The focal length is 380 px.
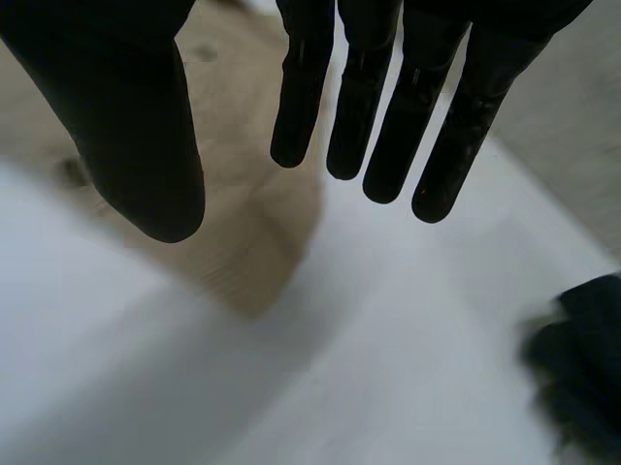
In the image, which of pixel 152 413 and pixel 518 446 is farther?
pixel 518 446

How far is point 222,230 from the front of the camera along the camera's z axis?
0.875 ft

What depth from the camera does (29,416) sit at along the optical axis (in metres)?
0.16

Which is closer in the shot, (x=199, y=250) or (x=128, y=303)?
(x=128, y=303)

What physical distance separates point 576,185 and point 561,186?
21 millimetres

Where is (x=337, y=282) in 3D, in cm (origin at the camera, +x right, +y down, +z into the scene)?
(2.3, 4.0, 29.0)

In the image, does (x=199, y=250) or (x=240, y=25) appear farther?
(x=240, y=25)

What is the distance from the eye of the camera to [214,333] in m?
0.22

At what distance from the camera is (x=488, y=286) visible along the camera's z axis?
0.38 meters

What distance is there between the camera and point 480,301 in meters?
0.36

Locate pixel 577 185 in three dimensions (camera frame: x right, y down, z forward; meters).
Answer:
(0.435, -0.071, 0.608)

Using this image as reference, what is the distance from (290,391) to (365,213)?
181mm

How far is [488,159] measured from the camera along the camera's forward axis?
58.4 centimetres

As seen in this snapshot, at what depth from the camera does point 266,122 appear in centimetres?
36.0

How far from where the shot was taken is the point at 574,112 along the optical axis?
57.7cm

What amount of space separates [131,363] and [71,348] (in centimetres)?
2.9

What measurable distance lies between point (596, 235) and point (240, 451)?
0.67m

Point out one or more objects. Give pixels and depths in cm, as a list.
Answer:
- tan cloth (244, 223): 27.9 cm
